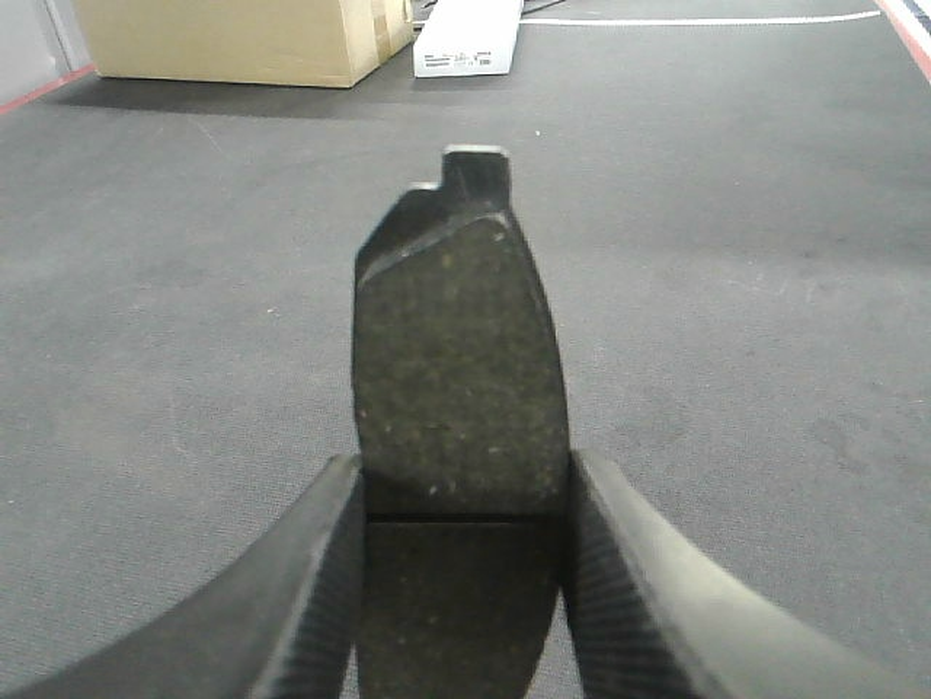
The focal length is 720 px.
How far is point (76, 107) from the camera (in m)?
1.087
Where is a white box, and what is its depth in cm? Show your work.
Position in the image: (467, 35)
Endpoints: (418, 38), (515, 38)
Size in the image = 515 − 418 = 97 px
Physical size ≈ 14.5 cm
Distance from the camera = focal length × physical size ÷ size in the image = 720 × 14.5 ÷ 97 = 107.6 cm
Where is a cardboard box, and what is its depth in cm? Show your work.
Position in the image: (277, 42)
Endpoints: (88, 43), (405, 43)
Size in the image = 405 − 88 = 317 px
Physical size ≈ 50.0 cm
Distance from the camera = focal length × physical size ÷ size in the image = 720 × 50.0 ÷ 317 = 113.6 cm
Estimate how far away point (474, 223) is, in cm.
11.1
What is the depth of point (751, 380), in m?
0.487
